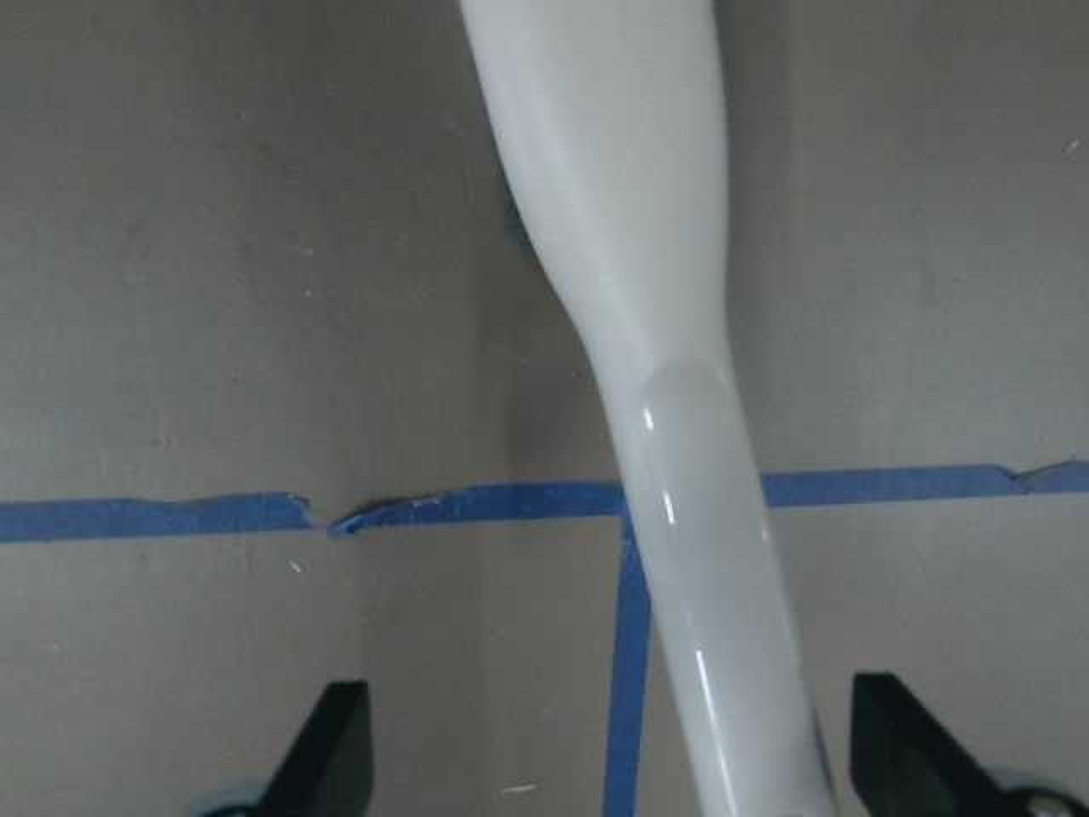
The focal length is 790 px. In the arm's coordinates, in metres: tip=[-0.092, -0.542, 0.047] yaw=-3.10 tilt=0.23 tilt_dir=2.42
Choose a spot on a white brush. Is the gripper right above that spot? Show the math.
White brush: at (603, 89)
Going straight down, the gripper lands at: (563, 586)
Error right in the picture ≈ -0.004 m
Error up in the picture ≈ 0.114 m
Picture right, in the arm's axes = (cos(yaw), sin(yaw)) = (cos(-3.10), sin(-3.10)) = (-0.999, -0.042)
Picture up, in the arm's axes = (-sin(yaw), cos(yaw)) = (0.042, -0.999)
Move = error right × picture right + error up × picture up = -0.004 × (-0.999, -0.042) + 0.114 × (0.042, -0.999) = (0.009, -0.114) m
Target = tip + move = (-0.092, -0.542) + (0.009, -0.114) = (-0.083, -0.656) m
Length of the move = √(0.009² + (-0.114)²) = 0.114 m
Lined up (within 0.02 m)? 0.114 ≥ 0.02, so no
